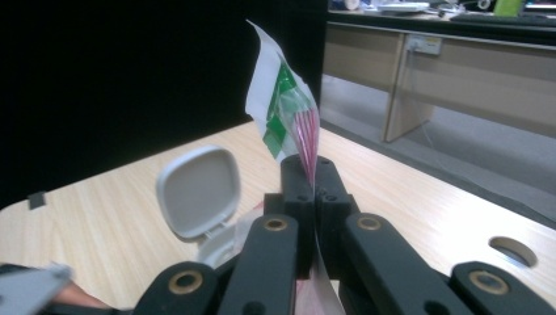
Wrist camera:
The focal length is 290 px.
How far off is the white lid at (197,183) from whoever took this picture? 24.2 centimetres
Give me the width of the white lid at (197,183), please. 7.5 centimetres
